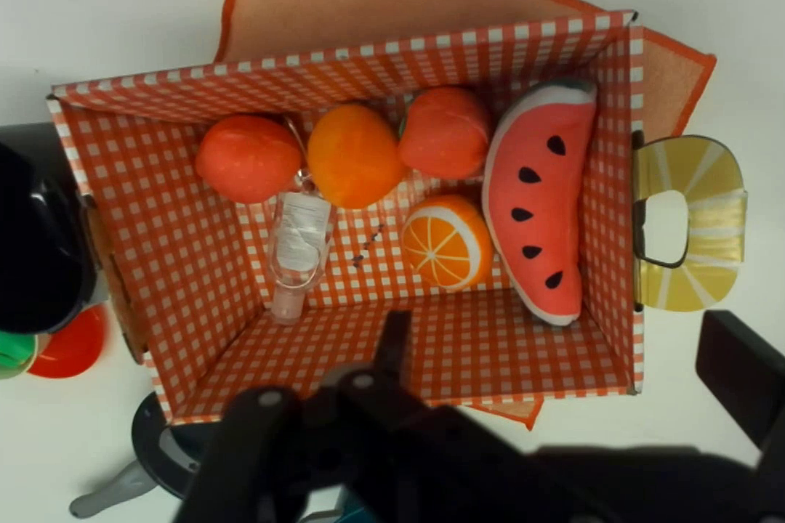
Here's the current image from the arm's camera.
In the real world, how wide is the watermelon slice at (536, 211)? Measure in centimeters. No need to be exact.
5 cm wide.
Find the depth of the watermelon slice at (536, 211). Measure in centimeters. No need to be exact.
Approximately 26 cm.
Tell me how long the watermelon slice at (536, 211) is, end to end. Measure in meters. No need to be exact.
It's about 0.12 m long.
